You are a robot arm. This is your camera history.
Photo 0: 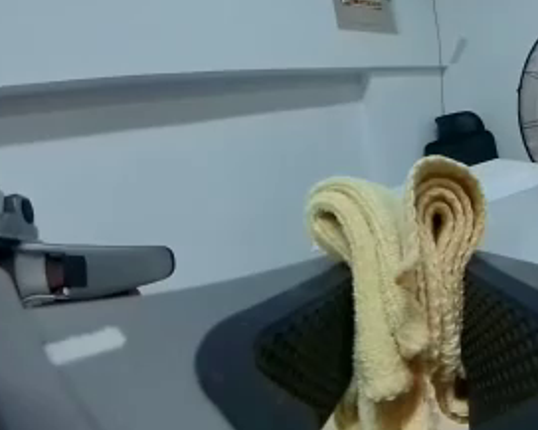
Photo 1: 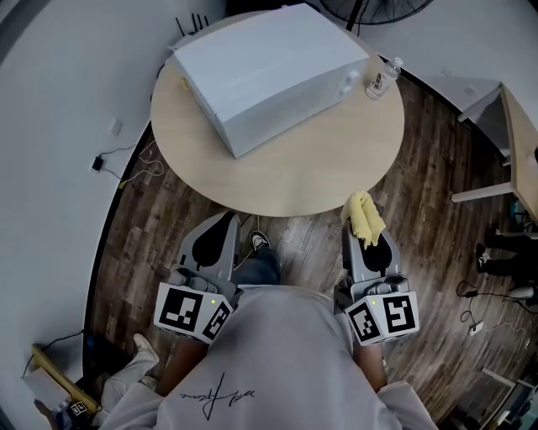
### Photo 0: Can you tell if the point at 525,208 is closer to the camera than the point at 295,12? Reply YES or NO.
YES

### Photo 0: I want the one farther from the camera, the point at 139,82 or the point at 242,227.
point at 242,227

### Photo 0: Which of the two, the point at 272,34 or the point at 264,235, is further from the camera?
point at 264,235

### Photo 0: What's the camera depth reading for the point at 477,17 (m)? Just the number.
1.225

